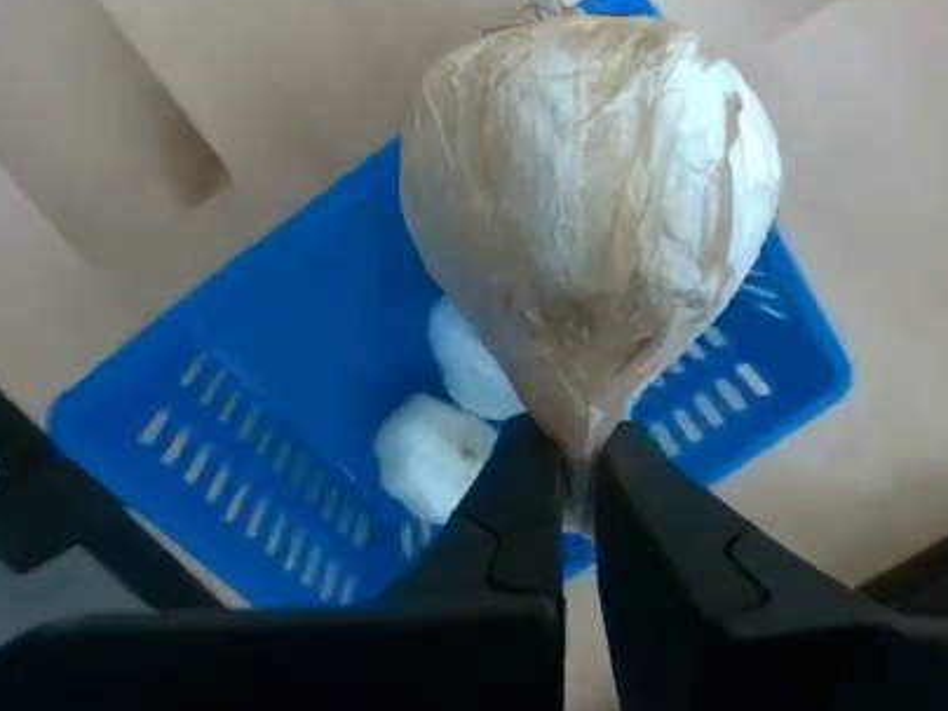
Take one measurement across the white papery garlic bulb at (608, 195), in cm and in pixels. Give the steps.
True size ≈ 4.7 cm
Edge pixels: (457, 305), (752, 92)
Size in the image = √((752 - 457)² + (305 - 92)²) = 364 px
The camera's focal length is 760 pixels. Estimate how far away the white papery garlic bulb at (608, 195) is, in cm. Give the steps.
Depth = focal length × true size / size in the image = 760 × 4.7 / 364 = 9.8 cm
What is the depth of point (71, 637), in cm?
3.5
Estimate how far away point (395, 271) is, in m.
0.21
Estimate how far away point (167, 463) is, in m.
0.18
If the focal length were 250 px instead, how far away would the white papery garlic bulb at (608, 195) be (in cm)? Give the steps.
Depth = focal length × true size / size in the image = 250 × 4.7 / 364 = 3.2 cm
